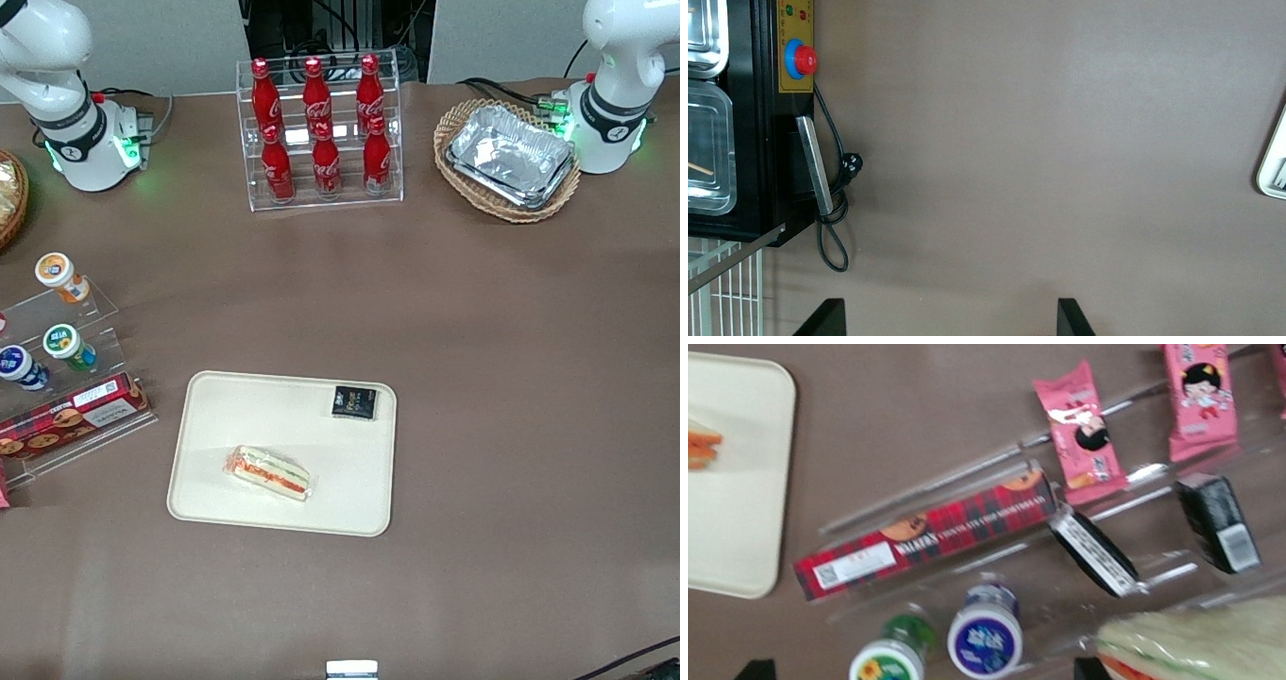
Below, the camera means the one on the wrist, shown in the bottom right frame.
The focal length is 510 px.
(1) Based on the wrist camera, what up or down move of the end effector aligns it with the wedge sandwich at x=1232, y=667?
Solution: Should be 7.3 cm down.
(2) Give the horizontal offset in the image from the fingertips to the wedge sandwich at x=1232, y=667.
Solution: Roughly 17.2 cm right for the wedge sandwich at x=1232, y=667.
(3) The wedge sandwich at x=1232, y=667: still ahead of the fingertips after they advance 28 cm in the direction they face?
Solution: Nope
